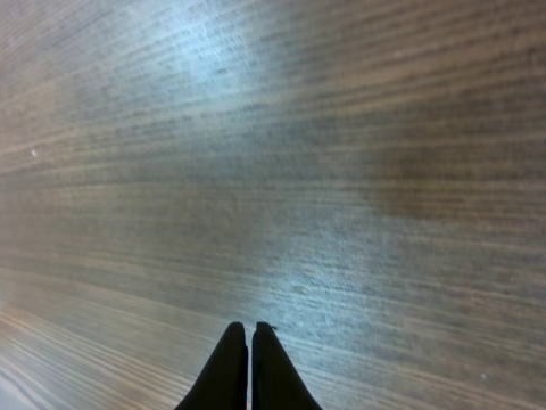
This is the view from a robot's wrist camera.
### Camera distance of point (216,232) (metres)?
Maybe 0.149 metres.

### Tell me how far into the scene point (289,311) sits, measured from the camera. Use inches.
The camera is 5.6 inches from point (289,311).

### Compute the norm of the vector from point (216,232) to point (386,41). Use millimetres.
Looks like 92 millimetres.

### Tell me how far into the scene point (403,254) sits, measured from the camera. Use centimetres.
About 11.2 centimetres.

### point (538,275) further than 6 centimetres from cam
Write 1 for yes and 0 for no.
1

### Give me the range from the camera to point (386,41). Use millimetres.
About 95 millimetres from the camera.

